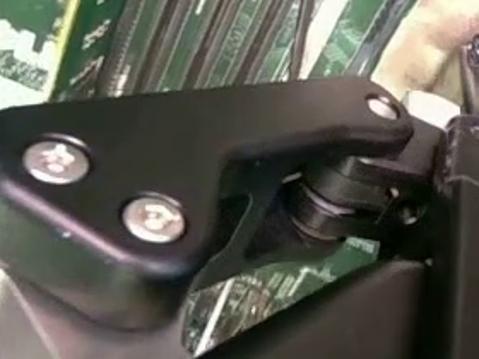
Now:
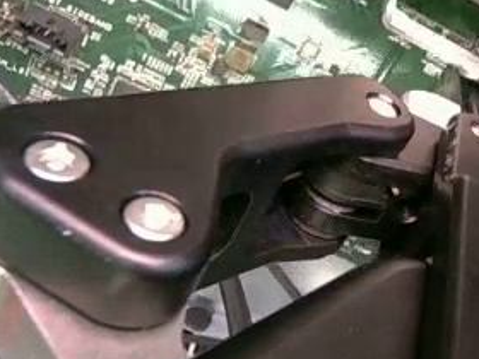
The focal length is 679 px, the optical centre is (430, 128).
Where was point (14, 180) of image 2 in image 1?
on the gripper
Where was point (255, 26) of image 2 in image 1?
hidden
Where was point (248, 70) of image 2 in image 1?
hidden
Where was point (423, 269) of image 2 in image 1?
on the gripper
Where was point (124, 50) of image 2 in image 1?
hidden
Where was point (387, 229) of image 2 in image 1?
on the gripper
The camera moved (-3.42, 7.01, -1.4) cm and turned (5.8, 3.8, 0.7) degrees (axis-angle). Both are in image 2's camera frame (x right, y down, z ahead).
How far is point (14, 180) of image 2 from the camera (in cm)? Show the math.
In image 1: it moves with the camera, so can't triangulate
Estimated depth ~ 6.5 cm
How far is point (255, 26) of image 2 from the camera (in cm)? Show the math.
In image 1: hidden, so can't triangulate
Estimated depth ~ 19.3 cm
